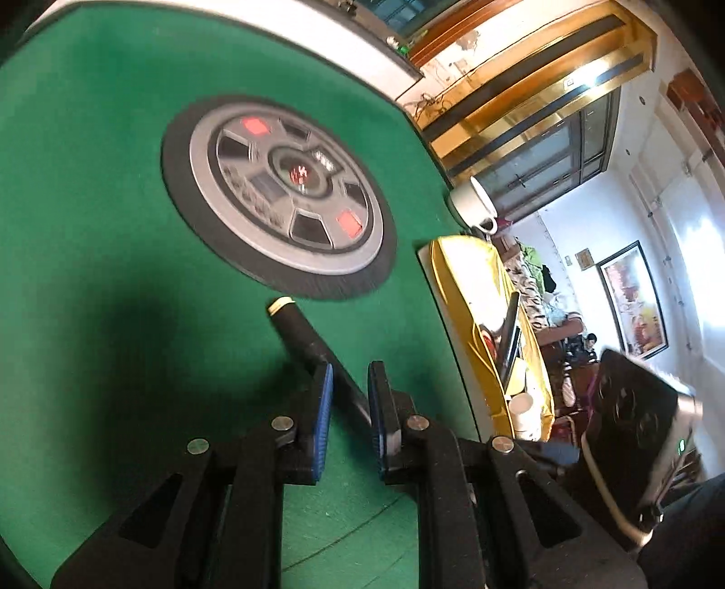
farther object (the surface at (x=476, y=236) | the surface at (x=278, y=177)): surface at (x=476, y=236)
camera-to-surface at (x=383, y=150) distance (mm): 372
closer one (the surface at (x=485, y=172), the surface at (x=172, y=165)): surface at (x=172, y=165)
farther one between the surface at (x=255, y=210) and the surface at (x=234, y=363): surface at (x=255, y=210)
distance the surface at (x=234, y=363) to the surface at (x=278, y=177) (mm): 141
